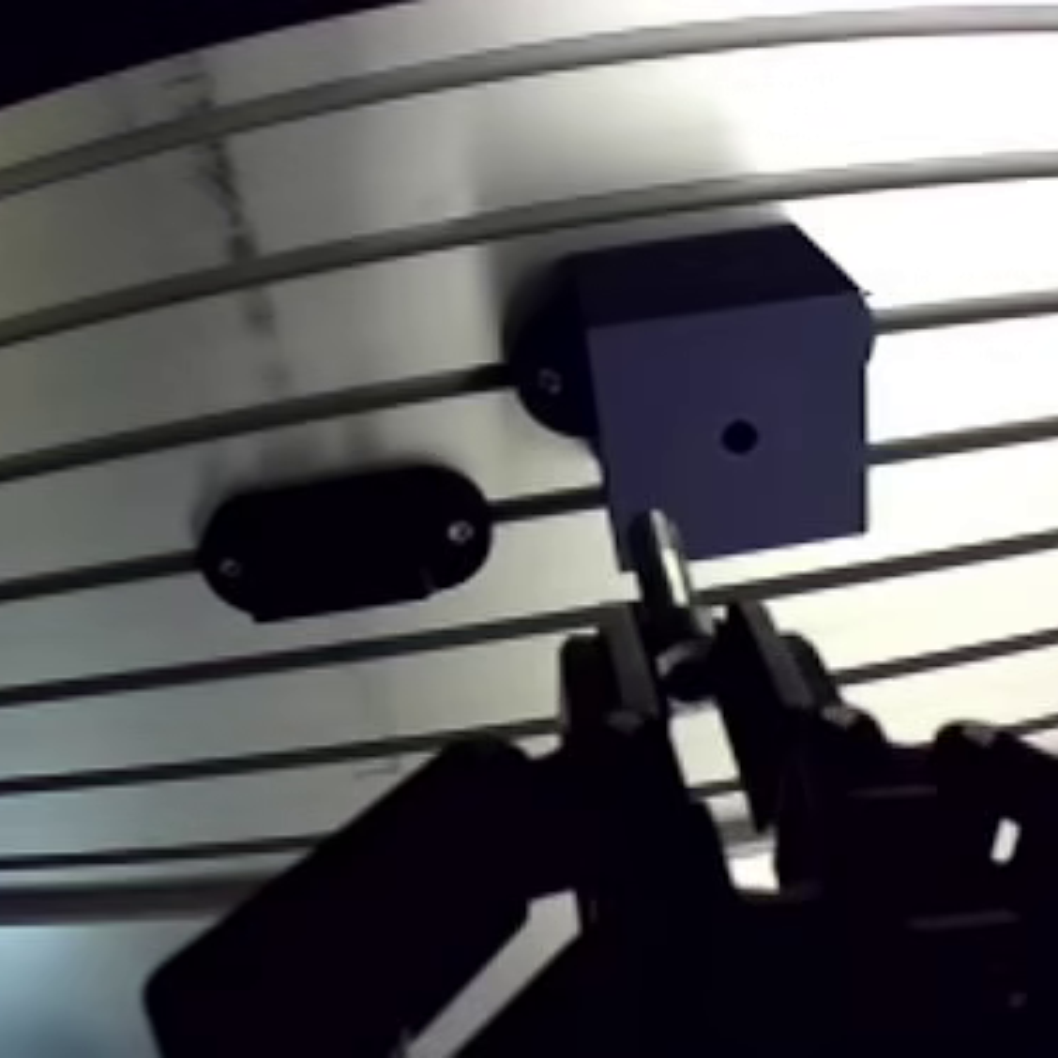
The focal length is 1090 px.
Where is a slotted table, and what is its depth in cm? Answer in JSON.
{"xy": [150, 279], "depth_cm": 33.1}
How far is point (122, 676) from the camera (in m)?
0.421
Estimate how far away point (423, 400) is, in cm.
35.7
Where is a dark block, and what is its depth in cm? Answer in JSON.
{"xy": [671, 395], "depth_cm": 27.9}
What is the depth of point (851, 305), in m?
0.266
